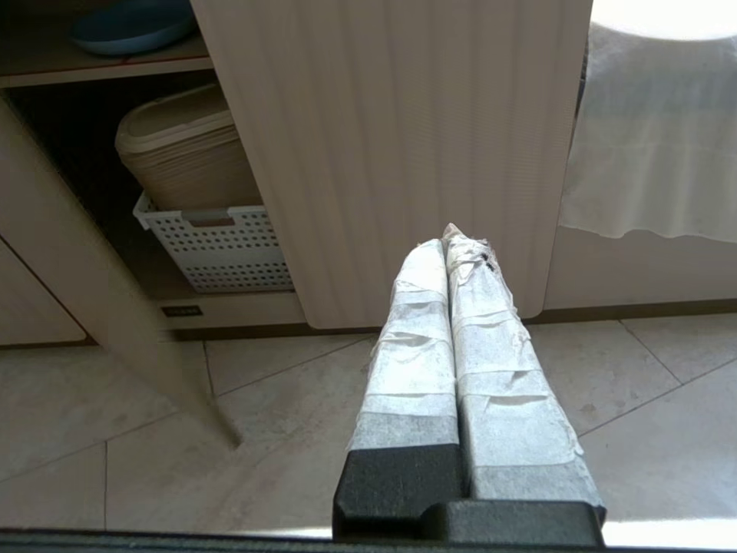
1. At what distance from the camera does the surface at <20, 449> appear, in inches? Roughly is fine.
34 in
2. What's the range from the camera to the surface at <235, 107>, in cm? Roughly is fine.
60 cm
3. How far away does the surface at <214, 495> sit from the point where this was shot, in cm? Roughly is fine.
77 cm
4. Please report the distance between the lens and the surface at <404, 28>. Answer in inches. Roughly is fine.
21 in
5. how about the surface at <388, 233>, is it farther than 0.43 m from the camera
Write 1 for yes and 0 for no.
1
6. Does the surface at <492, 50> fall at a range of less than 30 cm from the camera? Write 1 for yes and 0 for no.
0
